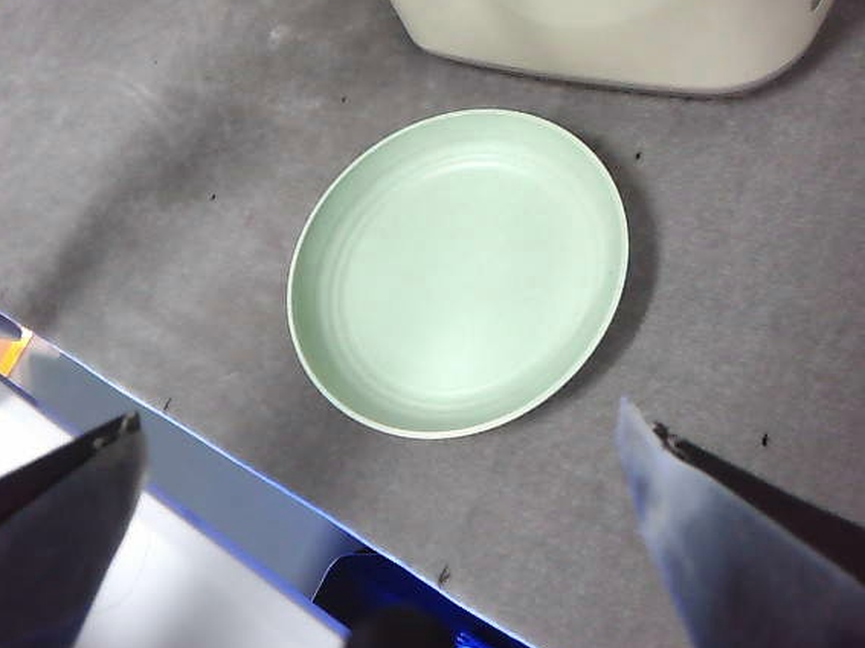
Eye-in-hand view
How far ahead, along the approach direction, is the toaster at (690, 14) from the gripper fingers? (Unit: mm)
About 229 mm.
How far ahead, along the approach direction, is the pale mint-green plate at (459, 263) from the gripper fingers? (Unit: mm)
About 267 mm.
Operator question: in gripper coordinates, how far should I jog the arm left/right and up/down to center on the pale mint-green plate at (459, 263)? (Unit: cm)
4.2 cm right / 5.4 cm down.
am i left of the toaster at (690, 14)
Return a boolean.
True
